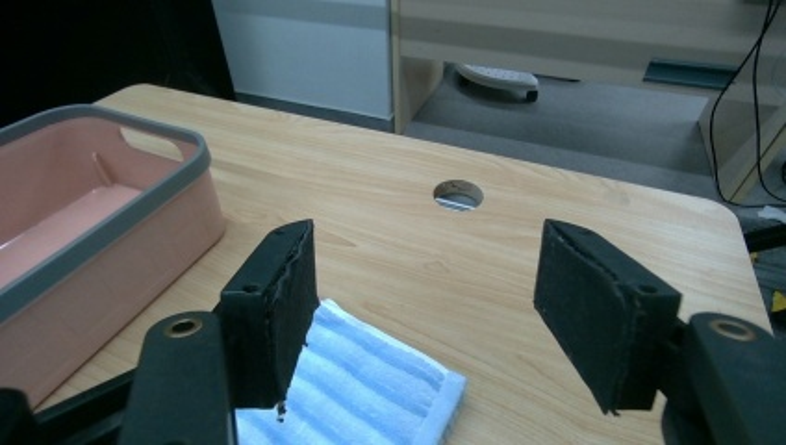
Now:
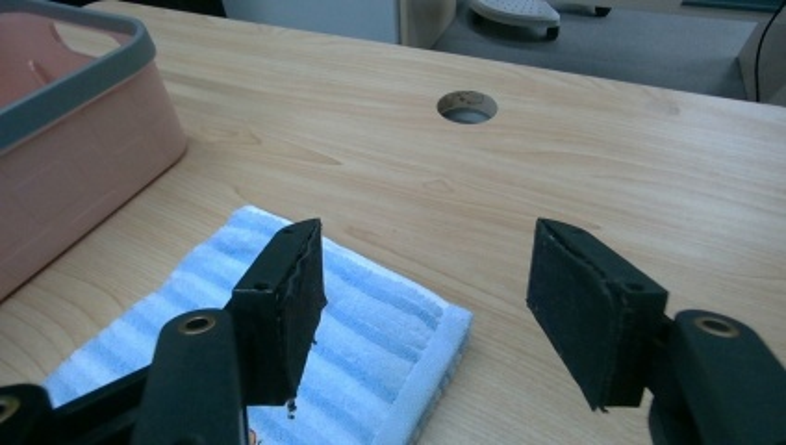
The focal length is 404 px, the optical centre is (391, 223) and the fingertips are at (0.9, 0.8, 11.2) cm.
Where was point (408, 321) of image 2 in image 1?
[418, 384]
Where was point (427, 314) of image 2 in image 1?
[432, 378]
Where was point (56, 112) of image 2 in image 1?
[141, 216]
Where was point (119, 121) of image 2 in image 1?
[181, 216]
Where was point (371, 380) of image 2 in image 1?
[390, 432]
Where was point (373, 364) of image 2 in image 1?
[391, 418]
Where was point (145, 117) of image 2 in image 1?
[199, 210]
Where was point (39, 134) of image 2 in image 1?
[128, 234]
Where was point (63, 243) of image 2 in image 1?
[129, 315]
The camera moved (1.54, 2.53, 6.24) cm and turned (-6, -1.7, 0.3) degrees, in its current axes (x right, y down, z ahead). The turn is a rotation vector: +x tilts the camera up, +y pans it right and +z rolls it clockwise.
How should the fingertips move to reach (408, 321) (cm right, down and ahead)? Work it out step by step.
In image 1: (418, 384)
Lens distortion: small
Corrected for the turn = (418, 384) rotated by (6, 1.7, -0.3) degrees = (430, 337)
Parallax in x = 430 - 408 = 22 px
Pixels from centre = 430 - 391 = 39 px
Depth = (focal length × move right - pixels from centre × move ahead) / parallax = (404 × 1.54 - 39 × 6.24) / 22 = (622.16 - 243.36) / 22 = 378.8 / 22 = 17.2 cm
Right of the camera = (x - centre x) × depth / focal length = (408 - 391) × 17.2 / 404 = 0.7 cm
Down from the camera = (y - centre y) × depth / focal length = (321 - 223) × 17.2 / 404 = 4.2 cm
From the fingertips = (right, down, depth) - fingertips = (0.7, 4.2, 17.2) - (0.9, 0.8, 11.2) = (-0.2, 3.4, 6.0) cm
If I closed now, would that point be between the fingertips? no
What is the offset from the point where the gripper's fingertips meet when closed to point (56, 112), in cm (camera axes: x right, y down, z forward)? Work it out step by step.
In image 1: (141, 216)
Lens distortion: small
Corrected for the turn = (141, 216) rotated by (6, 1.7, -0.3) degrees = (155, 175)
Parallax in x = 155 - 56 = 99 px
Pixels from centre = 155 - 391 = -236 px
Depth = (focal length × move right - pixels from centre × move ahead) / parallax = (404 × 1.54 - (-236) × 6.24) / 99 = (622.16 - (-1472.64)) / 99 = 2094.8 / 99 = 21.2 cm
Right of the camera ≈ -17.8 cm
Down from the camera ≈ -5.9 cm
From the fingertips = (right, down, depth) - fingertips = (-17.8, -5.9, 21.2) - (0.9, 0.8, 11.2) = (-18.7, -6.7, 10.0) cm
If I closed now, would that point be between the fingertips? no
